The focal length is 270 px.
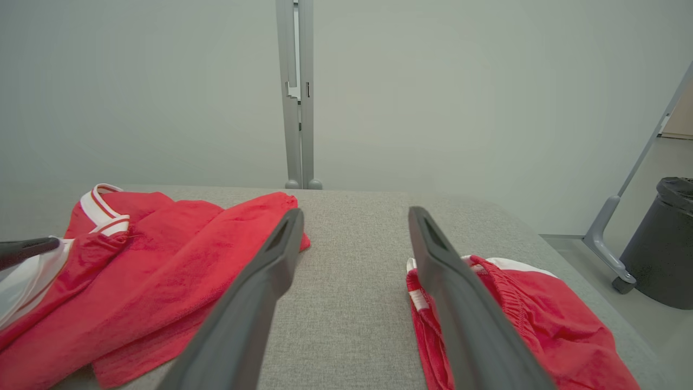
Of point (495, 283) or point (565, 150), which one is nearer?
point (495, 283)

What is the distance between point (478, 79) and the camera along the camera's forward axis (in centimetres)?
66.0

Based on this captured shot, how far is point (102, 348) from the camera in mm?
170

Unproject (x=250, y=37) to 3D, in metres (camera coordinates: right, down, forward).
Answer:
(-0.216, -0.355, 0.598)

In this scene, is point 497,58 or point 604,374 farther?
point 497,58

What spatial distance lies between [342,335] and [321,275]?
0.227ft

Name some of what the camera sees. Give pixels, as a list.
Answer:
- black bin (665, 244)

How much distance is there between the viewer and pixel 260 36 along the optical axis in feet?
1.960

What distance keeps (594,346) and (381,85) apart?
2.029ft

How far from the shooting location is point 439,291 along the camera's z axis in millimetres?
77

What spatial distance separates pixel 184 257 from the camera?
0.234 m

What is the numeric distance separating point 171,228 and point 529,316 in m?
0.335

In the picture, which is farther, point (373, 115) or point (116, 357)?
point (373, 115)

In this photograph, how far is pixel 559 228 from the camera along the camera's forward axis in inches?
35.08

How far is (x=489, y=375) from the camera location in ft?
0.169

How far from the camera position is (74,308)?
210mm

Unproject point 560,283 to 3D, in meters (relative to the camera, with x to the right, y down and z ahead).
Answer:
(0.217, 0.091, 0.262)

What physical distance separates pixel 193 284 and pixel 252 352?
7.74 inches
